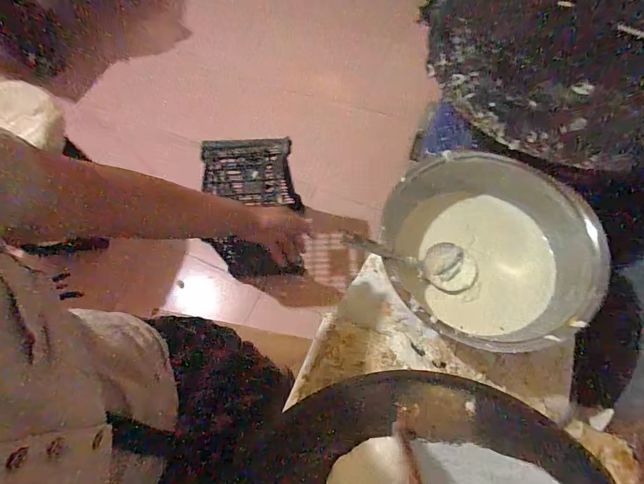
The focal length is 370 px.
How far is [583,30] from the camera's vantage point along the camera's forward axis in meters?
0.51

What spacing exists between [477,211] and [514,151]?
141mm

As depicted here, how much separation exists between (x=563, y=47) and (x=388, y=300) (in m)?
0.52

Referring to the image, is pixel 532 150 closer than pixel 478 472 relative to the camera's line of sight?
No

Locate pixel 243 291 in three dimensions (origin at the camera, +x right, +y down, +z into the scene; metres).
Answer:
(-0.280, 0.178, 1.309)

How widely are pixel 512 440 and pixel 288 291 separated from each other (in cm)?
94.5

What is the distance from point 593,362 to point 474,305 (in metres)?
0.27

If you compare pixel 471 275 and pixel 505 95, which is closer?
pixel 505 95

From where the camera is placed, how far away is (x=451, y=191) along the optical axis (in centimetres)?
80.0

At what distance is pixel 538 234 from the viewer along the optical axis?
77.9 centimetres

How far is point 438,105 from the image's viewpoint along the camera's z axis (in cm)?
68.4

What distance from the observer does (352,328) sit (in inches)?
29.50

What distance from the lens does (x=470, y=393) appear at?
1.477 feet

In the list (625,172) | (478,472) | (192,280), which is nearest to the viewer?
(478,472)

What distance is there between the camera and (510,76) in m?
0.59

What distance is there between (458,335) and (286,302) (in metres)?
0.76

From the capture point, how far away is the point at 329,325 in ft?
2.45

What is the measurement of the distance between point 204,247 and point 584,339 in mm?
1134

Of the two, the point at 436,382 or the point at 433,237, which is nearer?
the point at 436,382

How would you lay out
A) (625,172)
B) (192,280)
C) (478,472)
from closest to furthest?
1. (478,472)
2. (625,172)
3. (192,280)

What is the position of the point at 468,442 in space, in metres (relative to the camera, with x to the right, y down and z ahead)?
(0.170, 0.234, 0.426)

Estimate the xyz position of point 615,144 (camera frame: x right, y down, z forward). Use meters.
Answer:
(0.515, -0.171, 0.641)

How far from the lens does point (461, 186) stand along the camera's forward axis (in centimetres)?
79.6
